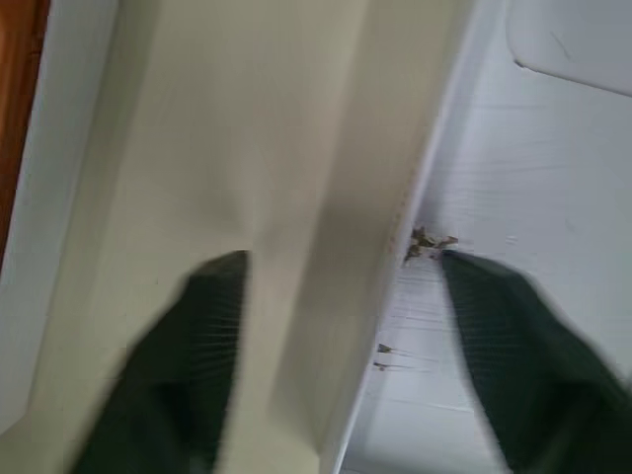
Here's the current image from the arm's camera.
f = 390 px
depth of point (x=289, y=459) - 12 centimeters
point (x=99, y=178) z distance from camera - 11 centimeters
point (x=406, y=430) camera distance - 12 centimeters
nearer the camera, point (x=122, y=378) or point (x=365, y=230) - point (x=122, y=378)
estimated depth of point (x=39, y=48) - 9 centimeters
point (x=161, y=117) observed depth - 11 centimeters
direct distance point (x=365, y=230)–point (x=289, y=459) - 8 centimeters
